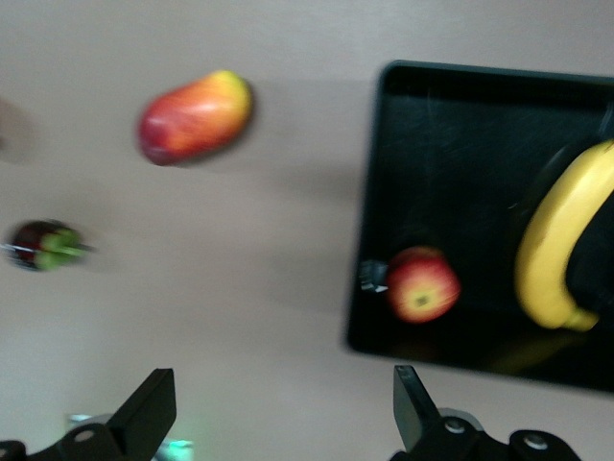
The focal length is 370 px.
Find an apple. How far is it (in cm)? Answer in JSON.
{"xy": [422, 283], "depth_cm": 34.2}
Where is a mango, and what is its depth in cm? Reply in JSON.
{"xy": [195, 116], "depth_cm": 32.7}
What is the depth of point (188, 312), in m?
0.476
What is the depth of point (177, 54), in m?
0.364
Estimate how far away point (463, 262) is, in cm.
39.4
